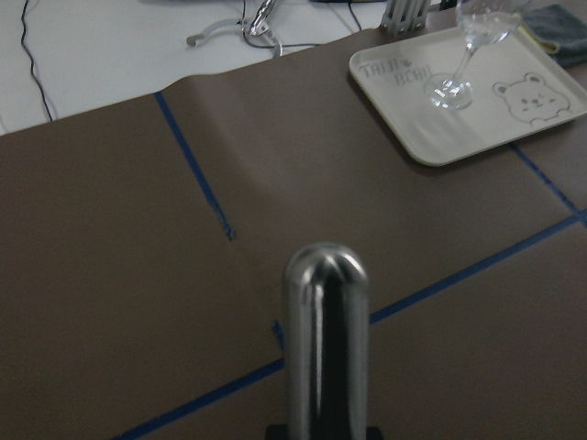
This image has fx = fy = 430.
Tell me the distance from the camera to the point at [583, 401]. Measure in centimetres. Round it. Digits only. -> 42
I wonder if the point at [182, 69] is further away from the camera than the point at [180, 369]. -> Yes.
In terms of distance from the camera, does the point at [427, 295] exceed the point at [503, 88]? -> No.
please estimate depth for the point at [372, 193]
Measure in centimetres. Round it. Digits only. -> 52
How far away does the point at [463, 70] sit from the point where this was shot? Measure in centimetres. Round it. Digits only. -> 60
